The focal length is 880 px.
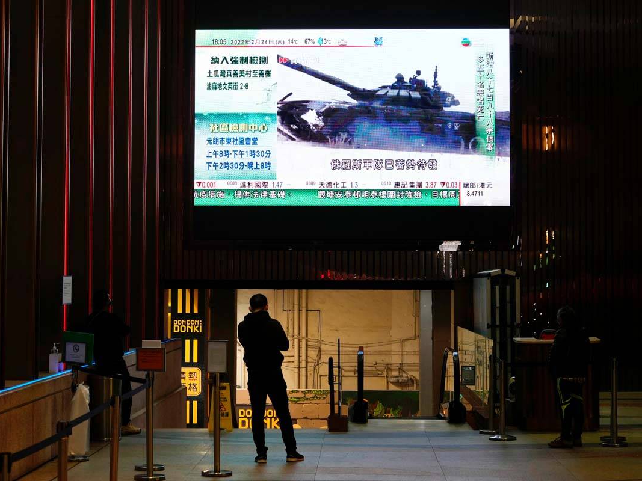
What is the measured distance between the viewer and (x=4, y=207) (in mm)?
7194

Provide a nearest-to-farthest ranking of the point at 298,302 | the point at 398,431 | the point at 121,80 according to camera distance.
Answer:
the point at 398,431 → the point at 121,80 → the point at 298,302

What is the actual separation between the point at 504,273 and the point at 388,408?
33.8ft

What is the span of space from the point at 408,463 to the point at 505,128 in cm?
663

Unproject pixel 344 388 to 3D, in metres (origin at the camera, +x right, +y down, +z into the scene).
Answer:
(0.57, 3.58, 21.23)

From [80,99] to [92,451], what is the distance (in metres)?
4.14

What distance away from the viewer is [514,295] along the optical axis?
34.6 ft

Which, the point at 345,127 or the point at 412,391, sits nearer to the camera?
the point at 345,127

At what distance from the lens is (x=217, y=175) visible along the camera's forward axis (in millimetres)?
13188

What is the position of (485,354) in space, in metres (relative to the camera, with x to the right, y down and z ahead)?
(2.00, 1.38, 10.65)

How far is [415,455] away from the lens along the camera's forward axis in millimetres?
8398

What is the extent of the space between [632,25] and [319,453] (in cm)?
896

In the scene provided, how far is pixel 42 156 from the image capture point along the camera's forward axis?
879 centimetres

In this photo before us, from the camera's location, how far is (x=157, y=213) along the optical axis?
1353 cm

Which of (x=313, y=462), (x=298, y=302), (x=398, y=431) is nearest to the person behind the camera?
(x=313, y=462)

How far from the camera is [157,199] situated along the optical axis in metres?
13.5

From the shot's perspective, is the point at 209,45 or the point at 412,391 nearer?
the point at 209,45

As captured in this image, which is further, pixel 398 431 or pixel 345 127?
pixel 345 127

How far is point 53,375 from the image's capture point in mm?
8354

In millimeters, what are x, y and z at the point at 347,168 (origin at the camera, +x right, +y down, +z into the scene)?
(393, -1075, 13059)

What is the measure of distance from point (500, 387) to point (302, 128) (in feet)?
17.3

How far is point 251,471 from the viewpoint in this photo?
7522 millimetres

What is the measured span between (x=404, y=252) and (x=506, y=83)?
296 cm
